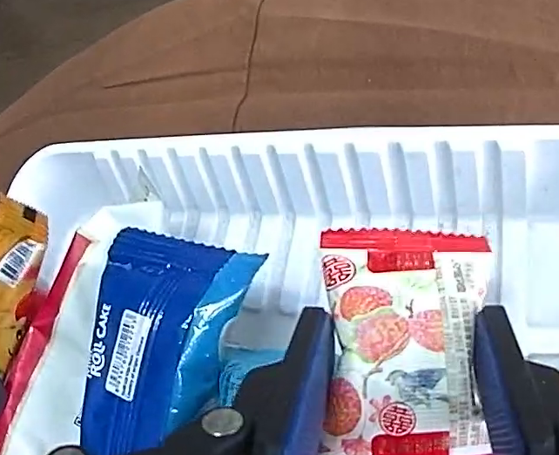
[request] distance camera the spot at pixel (136, 152)
[inches] Format: JSON
[reply] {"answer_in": 8.2}
[request] Estimate the real-world distance between the spot at pixel (425, 260) and the spot at pixel (382, 280). [inches] Format: JSON
[reply] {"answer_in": 0.4}
[request] Let me know the depth of the spot at pixel (425, 260). [inches] Format: JSON
[reply] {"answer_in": 4.3}
[request] From this vantage point, how far off is the spot at pixel (76, 208)? [inches] Format: JSON
[reply] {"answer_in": 9.7}
[request] For this image, determine the depth of the spot at pixel (382, 280). [inches] Format: JSON
[reply] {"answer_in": 4.3}
